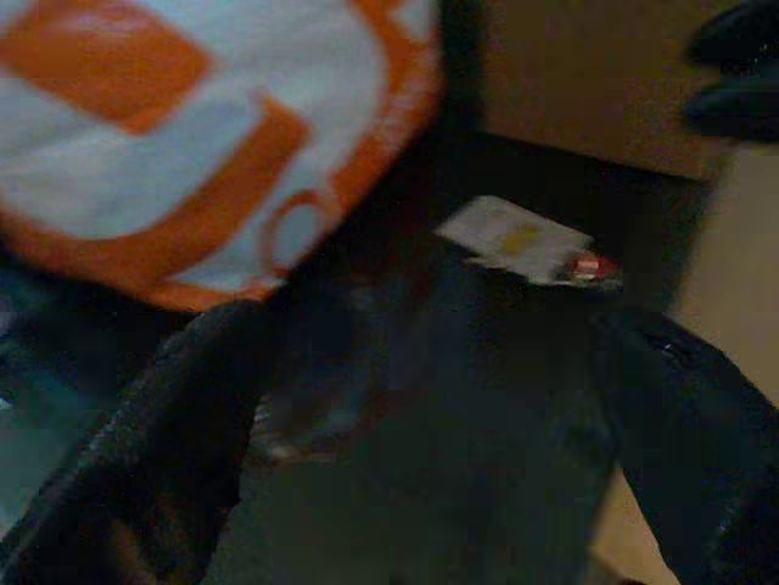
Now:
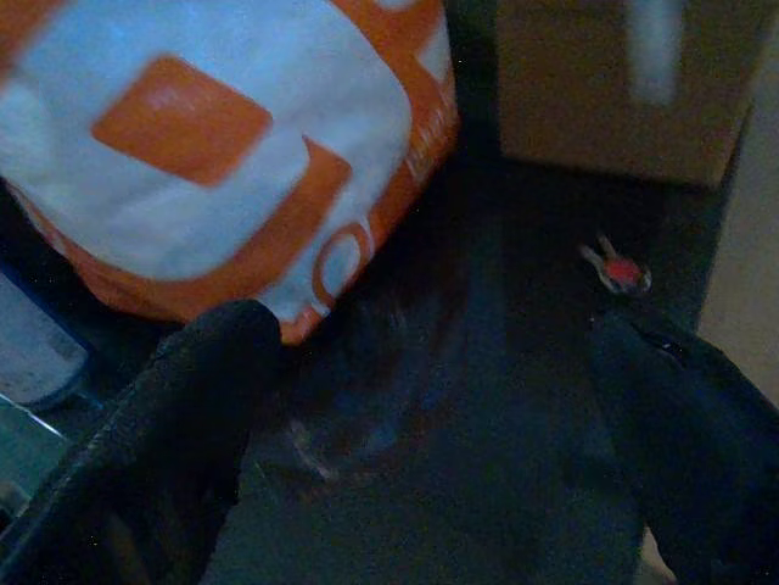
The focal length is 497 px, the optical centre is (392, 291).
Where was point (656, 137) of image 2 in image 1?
[651, 121]
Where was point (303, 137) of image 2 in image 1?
[252, 89]
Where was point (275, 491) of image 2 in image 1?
hidden
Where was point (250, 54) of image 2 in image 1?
out of view
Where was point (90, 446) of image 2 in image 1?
on the gripper
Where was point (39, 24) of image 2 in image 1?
out of view
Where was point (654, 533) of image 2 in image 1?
on the gripper
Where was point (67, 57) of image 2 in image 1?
out of view
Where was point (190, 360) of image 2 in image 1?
on the gripper
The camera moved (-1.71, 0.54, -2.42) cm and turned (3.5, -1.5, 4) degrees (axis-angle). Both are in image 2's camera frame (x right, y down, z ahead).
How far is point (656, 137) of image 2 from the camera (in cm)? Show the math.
Same point in image 1: (651, 121)
Lens distortion: small
Corrected for the turn = (651, 121) rotated by (-3.5, 1.5, -4) degrees = (651, 134)
Parallax in x = 651 - 656 = -5 px, too small to triangulate
Depth ≈ 37.9 cm
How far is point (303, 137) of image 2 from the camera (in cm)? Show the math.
Same point in image 1: (252, 89)
Lens distortion: small
Corrected for the turn = (252, 89) rotated by (-3.5, 1.5, -4) degrees = (257, 134)
Parallax in x = 257 - 303 = -46 px
Pixels from centre = 257 - 392 = -135 px
Depth = (focal length × move right - pixels from centre × move ahead) / parallax = (497 × (-1.71) - (-135) × (-2.42)) / (-46) = (-849.87 - 326.7) / (-46) = -1176.57 / (-46) = 25.6 cm
